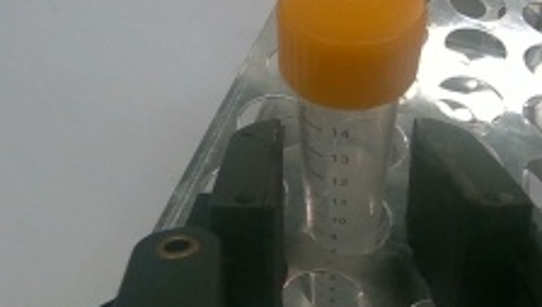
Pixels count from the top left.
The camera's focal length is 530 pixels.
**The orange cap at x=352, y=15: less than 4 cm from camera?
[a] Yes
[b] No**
[b] No

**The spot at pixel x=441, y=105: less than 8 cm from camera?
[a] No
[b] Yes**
[a] No

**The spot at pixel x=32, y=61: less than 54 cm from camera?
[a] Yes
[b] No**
[a] Yes

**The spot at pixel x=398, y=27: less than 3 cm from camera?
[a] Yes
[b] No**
[b] No

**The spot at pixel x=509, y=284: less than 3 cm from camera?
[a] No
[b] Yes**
[a] No

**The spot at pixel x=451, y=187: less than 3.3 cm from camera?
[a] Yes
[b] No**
[b] No

